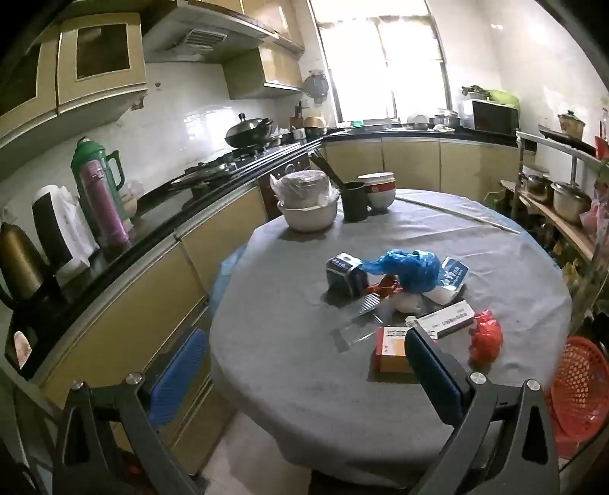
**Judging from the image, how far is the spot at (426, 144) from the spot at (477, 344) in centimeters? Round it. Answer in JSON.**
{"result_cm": 155}

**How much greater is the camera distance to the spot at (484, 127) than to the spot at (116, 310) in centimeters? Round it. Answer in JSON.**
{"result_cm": 75}

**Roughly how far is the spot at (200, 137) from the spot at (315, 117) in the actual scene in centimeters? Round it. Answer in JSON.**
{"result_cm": 105}

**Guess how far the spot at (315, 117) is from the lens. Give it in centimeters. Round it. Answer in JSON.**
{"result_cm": 176}

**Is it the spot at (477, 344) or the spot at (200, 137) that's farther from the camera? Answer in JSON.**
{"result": "spot at (200, 137)"}

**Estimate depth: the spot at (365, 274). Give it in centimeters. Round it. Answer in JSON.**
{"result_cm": 39}

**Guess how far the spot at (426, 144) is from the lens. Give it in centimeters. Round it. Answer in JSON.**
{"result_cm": 131}

